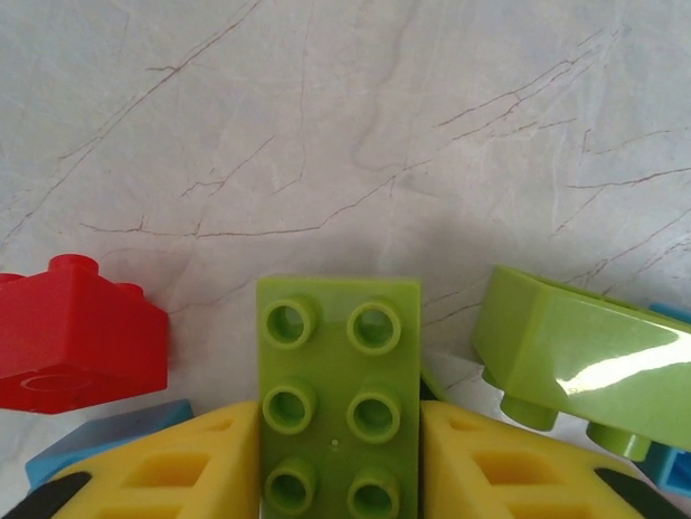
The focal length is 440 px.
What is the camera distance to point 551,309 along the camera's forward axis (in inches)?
2.76

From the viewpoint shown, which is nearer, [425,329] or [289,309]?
[289,309]

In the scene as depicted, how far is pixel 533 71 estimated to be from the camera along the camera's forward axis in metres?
0.096

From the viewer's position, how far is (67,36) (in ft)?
0.346

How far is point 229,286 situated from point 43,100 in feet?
0.219

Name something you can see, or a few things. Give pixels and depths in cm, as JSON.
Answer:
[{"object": "lime green lego", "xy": [334, 360], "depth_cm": 8.2}, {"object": "red lego", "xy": [69, 331], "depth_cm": 7.7}, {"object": "tilted lime lego", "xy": [589, 354], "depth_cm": 7.0}]

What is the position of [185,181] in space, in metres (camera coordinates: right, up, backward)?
(-0.039, 0.019, -0.106)

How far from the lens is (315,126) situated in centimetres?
10.2

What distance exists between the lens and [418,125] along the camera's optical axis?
0.100 metres

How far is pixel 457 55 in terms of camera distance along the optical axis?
9.8 centimetres

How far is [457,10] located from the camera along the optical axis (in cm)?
9.7

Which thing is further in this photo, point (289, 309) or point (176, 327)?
point (176, 327)

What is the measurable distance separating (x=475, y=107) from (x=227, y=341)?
0.263ft

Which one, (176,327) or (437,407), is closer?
(437,407)

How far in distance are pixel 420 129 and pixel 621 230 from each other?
0.050m

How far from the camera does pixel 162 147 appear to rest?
0.106 m

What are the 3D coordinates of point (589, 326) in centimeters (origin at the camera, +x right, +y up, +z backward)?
(3.9, -1.1, -7.0)

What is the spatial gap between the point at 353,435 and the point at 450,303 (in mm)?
38
